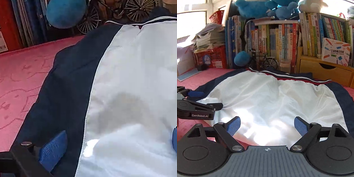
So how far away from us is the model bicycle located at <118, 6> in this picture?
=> Close to 38.2 cm.
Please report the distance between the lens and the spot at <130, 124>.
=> 15.4 cm from the camera.
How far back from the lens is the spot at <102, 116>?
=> Approximately 16.2 cm.
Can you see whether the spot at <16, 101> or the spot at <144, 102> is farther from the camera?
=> It would be the spot at <16, 101>.
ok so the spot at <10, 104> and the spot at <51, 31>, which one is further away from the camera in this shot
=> The spot at <51, 31> is deeper.
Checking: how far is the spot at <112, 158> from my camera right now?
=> Its depth is about 13.6 cm.
